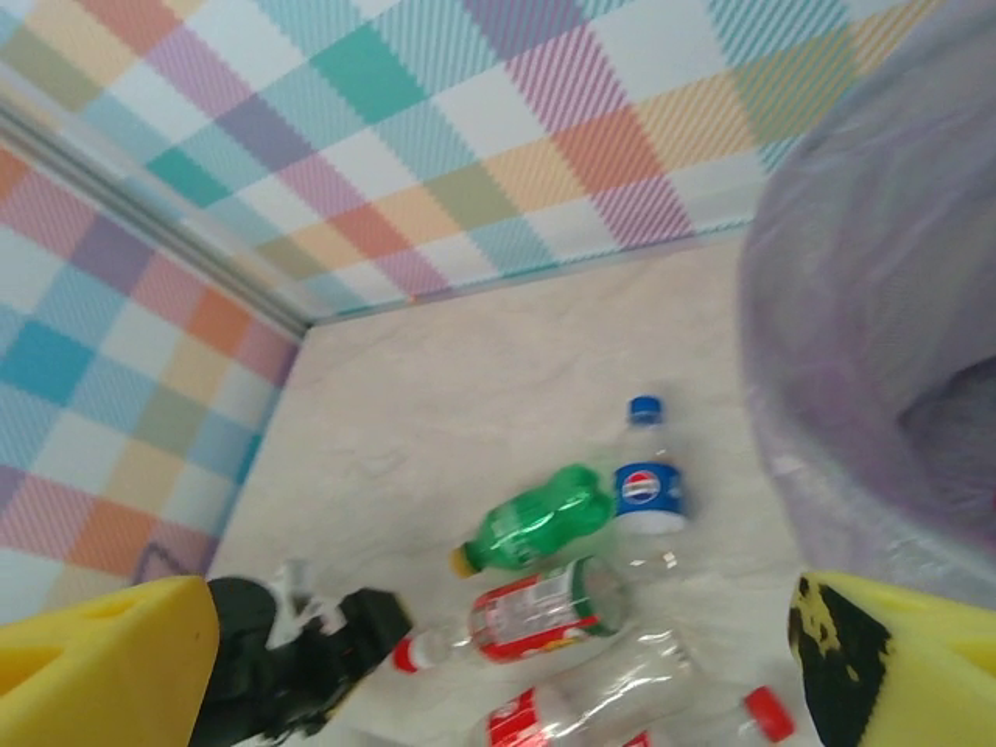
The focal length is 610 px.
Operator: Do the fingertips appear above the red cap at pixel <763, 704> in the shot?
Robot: yes
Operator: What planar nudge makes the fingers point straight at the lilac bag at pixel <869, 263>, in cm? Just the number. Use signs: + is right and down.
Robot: (15.4, -0.3)
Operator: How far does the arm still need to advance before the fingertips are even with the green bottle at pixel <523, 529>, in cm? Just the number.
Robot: 34.8
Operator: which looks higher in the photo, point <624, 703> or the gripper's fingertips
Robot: the gripper's fingertips
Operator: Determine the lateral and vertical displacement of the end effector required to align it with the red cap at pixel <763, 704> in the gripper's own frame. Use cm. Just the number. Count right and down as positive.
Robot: (16.9, 28.1)
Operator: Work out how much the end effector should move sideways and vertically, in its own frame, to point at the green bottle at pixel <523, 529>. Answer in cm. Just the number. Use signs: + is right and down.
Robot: (2.5, 28.1)
